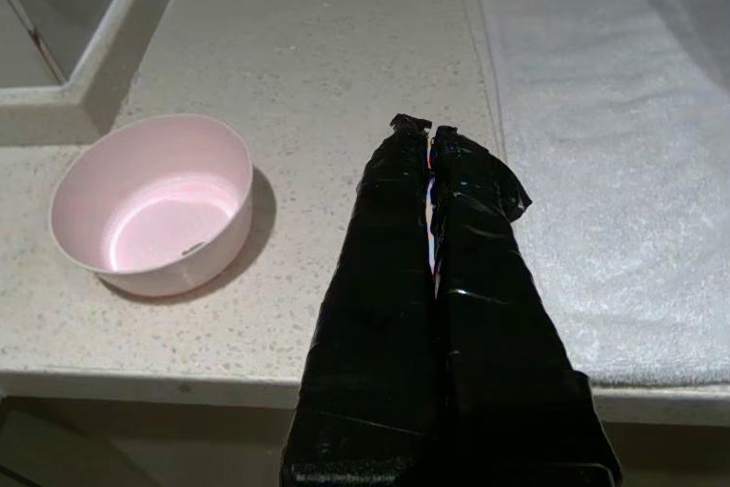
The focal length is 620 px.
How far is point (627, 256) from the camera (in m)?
0.347
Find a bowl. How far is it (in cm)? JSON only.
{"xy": [153, 195], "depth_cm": 40.7}
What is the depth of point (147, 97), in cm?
47.5
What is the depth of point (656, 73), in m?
0.428
